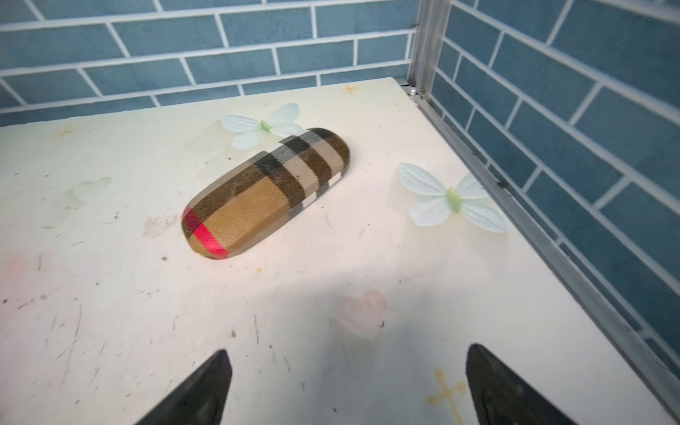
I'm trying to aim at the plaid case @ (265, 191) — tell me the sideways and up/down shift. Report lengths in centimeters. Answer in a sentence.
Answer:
That's 6.3 cm left and 2.0 cm up.
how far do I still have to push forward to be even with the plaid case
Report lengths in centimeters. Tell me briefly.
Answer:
Close to 12.4 cm.
